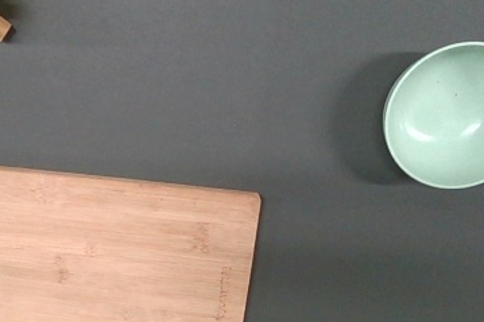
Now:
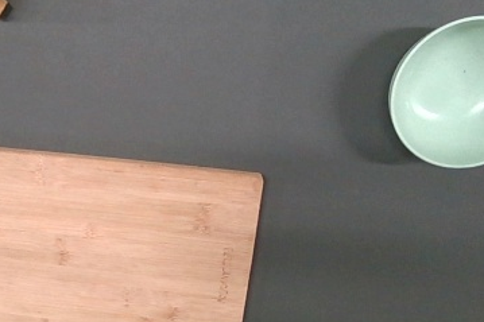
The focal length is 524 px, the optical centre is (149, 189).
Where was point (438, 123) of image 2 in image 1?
[431, 144]
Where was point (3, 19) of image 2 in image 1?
[6, 41]
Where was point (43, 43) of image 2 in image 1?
[46, 65]
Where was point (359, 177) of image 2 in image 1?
[354, 197]
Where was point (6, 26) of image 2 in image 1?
[9, 48]
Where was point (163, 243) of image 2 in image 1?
[162, 261]
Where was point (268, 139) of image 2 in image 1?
[266, 159]
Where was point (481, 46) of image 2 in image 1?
[472, 70]
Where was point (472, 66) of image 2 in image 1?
[463, 90]
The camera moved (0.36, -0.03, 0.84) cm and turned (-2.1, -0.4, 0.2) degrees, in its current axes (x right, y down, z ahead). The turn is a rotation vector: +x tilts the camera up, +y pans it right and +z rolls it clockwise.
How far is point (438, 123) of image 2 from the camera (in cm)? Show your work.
Match in image 1: (431, 144)
Lens distortion: small
Without the rotation = (431, 144) rotated by (2.1, 0.4, -0.2) degrees = (437, 123)
Parallax in x = 437 - 438 = -1 px, too small to triangulate
Depth ~ 50.9 cm
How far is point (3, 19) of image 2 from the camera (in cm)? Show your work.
Match in image 1: (6, 41)
Lens distortion: small
Without the rotation = (6, 41) rotated by (2.1, 0.4, -0.2) degrees = (8, 21)
Parallax in x = 8 - 3 = 5 px, too small to triangulate
Depth ~ 53.5 cm
